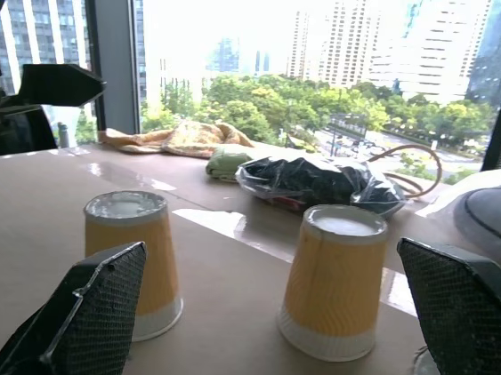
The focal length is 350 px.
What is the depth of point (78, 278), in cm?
7.1
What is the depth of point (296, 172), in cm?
40.4
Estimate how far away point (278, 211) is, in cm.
44.8
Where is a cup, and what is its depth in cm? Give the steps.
Location: (328, 311)
Edge pixels: (289, 277), (379, 288)
Span in the image = sqrt((379 - 289)**2 + (288 - 277)**2) = 91 px
True span ~ 5.6 cm
Depth = focal length * true span / span in the image = 350 * 5.6 / 91 = 21.5 cm
